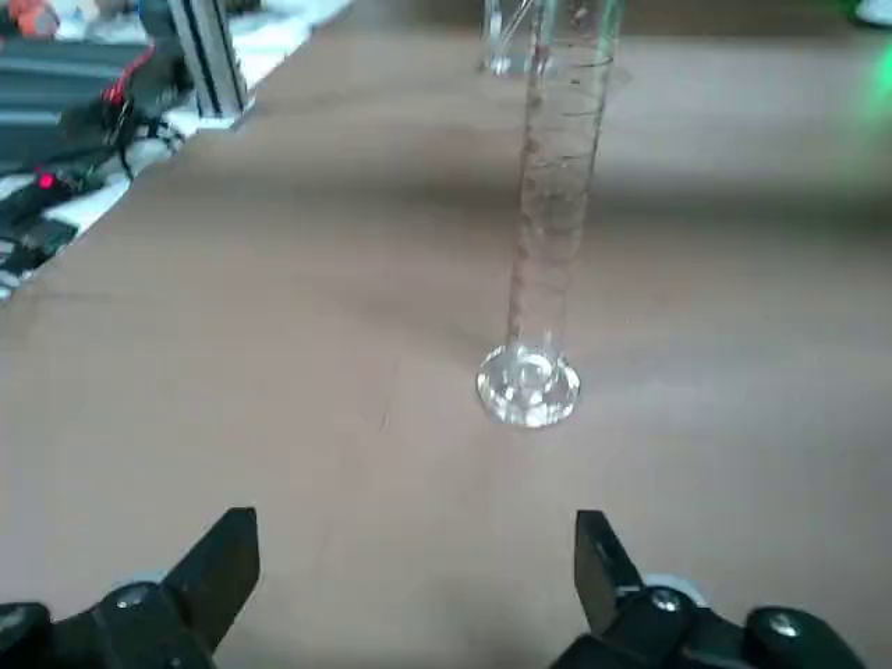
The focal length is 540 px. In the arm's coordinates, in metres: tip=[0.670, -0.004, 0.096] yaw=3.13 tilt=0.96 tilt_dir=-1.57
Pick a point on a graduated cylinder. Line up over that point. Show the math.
Graduated cylinder: pixel (556, 195)
Going straight down, the gripper lands at: (436, 638)
Gap right in the picture ≈ 0.054 m
Gap up in the picture ≈ 0.129 m
Picture right, in the arm's axes = (cos(yaw), sin(yaw)) = (cos(3.13), sin(3.13)) = (-1.000, 0.012)
Picture up, in the arm's axes = (-sin(yaw), cos(yaw)) = (-0.012, -1.000)
Move = gap right × picture right + gap up × picture up = 0.054 × (-1.000, 0.012) + 0.129 × (-0.012, -1.000) = (-0.056, -0.128) m
New position = tip + move = (0.670, -0.004) + (-0.056, -0.128) = (0.614, -0.132) m
Distance to move = √((-0.056)² + (-0.128)²) = 0.140 m
Lined up before moving (within 0.02 m)? 0.140 ≥ 0.02, so no
